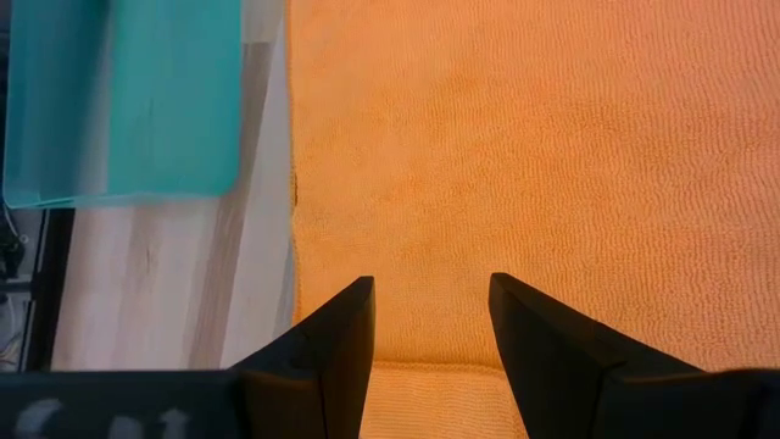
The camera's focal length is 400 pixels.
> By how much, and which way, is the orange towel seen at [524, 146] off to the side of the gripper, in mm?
right by 53
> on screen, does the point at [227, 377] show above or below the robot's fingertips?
below
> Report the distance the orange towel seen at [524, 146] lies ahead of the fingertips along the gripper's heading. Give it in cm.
9.7
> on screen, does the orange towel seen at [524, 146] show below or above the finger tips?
above
